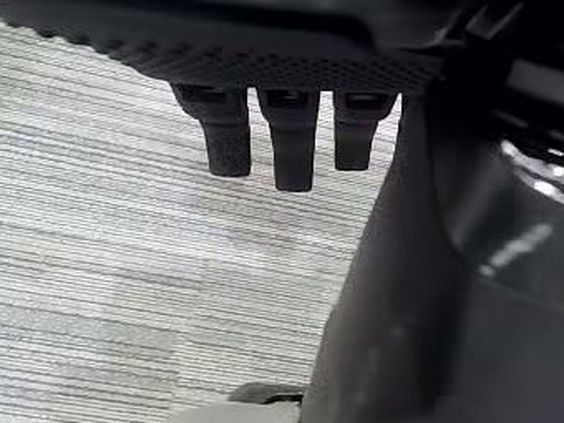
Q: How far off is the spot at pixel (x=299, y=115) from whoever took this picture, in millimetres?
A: ~133 millimetres.
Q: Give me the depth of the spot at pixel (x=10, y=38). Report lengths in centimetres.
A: ~60.8 centimetres.
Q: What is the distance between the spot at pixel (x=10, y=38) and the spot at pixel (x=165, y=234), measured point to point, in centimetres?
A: ~28.5 centimetres.
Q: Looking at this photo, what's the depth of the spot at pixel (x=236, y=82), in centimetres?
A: ~8.2 centimetres.
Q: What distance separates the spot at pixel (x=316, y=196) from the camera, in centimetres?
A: ~58.3 centimetres.
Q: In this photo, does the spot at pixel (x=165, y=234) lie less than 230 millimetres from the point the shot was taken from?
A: No.
